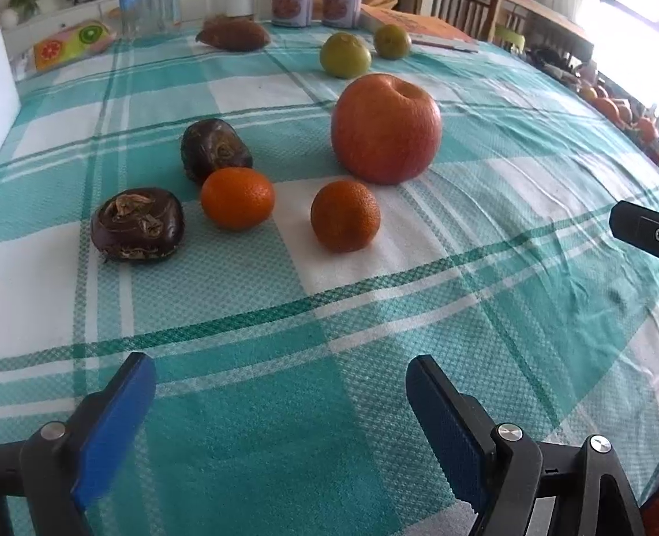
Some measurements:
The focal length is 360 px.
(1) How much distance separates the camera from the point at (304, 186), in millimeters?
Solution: Its depth is about 193 mm.
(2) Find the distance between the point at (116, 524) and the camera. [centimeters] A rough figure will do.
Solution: 8 cm or so.
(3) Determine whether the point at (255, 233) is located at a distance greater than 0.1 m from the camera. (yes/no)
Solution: yes
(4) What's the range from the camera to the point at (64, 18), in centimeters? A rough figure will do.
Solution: It's 150 cm away.
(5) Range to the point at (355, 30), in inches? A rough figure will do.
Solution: Somewhere near 19 in.
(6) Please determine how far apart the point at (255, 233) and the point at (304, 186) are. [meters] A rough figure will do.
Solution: Straight line: 0.05 m.
